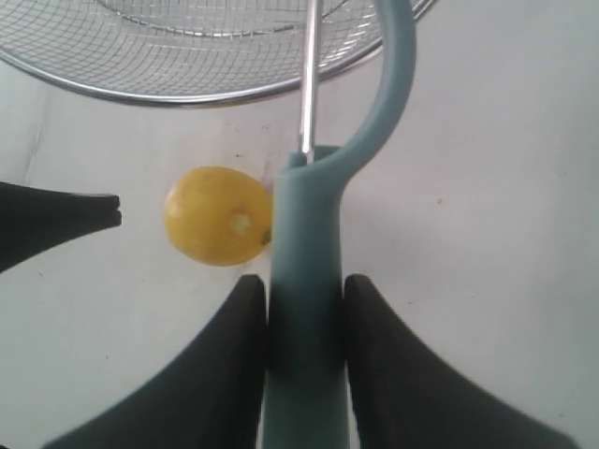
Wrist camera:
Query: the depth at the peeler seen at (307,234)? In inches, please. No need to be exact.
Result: 4in.
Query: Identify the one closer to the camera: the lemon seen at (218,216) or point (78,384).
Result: The lemon seen at (218,216).
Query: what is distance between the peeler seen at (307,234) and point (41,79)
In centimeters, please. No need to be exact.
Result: 22cm.
